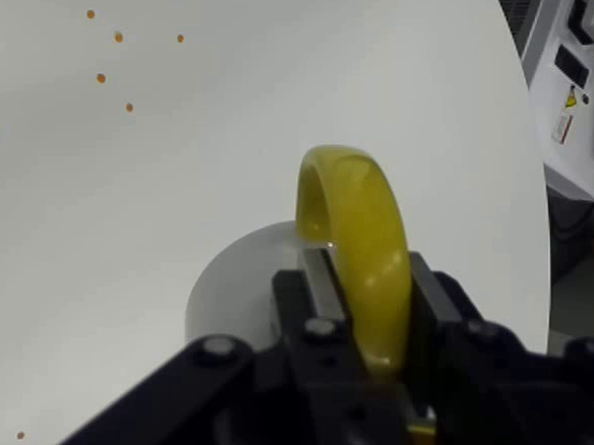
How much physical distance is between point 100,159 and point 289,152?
14.5cm

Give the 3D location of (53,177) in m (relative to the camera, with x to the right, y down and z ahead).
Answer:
(-0.128, -0.024, 0.355)

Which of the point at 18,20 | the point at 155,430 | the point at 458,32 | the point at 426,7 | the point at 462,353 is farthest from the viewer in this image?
the point at 458,32

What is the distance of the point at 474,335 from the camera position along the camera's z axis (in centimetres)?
12.9

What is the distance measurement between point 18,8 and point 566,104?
5.210 feet

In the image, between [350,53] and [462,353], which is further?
[350,53]

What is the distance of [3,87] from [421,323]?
26.2 centimetres

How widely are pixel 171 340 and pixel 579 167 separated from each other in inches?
63.15

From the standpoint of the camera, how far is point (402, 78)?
1.786 ft

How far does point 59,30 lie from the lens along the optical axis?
341 mm

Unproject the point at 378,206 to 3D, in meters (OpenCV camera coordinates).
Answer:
(0.018, -0.004, 0.160)

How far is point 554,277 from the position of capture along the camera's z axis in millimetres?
2525

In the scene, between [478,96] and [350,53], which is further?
[478,96]

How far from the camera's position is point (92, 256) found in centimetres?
38.2

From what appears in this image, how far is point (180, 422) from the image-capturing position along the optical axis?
10.1 cm

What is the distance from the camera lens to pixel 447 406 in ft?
0.428

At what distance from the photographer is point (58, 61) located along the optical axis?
0.344 m

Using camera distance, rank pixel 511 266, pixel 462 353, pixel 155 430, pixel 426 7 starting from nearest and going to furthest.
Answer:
pixel 155 430, pixel 462 353, pixel 426 7, pixel 511 266

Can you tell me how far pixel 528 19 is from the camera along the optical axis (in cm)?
164.7

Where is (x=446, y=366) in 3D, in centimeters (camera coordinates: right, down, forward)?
(2.6, 2.6, 12.8)

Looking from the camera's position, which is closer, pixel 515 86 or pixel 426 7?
pixel 426 7

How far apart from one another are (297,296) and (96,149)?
25.6 centimetres

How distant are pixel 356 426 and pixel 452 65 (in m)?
0.530
